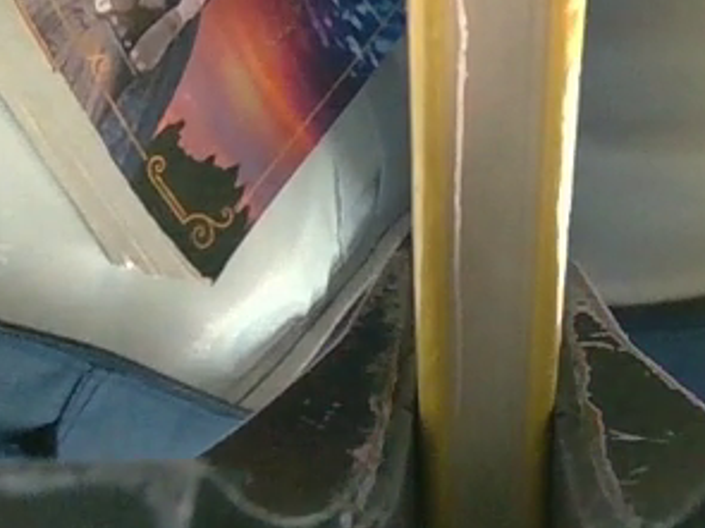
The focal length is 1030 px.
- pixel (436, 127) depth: 7.9cm
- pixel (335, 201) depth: 38.6cm
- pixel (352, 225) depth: 40.2cm
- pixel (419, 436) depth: 9.0cm
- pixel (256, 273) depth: 36.8cm
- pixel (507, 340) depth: 8.7cm
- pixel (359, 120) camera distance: 37.7cm
